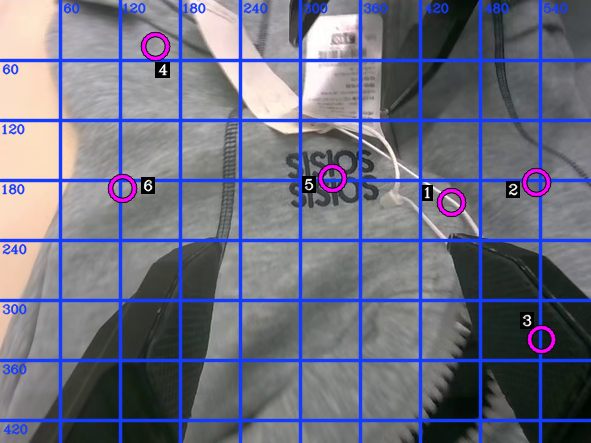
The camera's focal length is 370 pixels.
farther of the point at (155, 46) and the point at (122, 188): the point at (155, 46)
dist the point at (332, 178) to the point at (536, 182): 0.09 m
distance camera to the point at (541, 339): 0.07 m
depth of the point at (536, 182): 0.16 m
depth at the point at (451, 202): 0.16 m
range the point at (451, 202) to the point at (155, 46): 0.18 m
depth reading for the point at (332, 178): 0.16 m
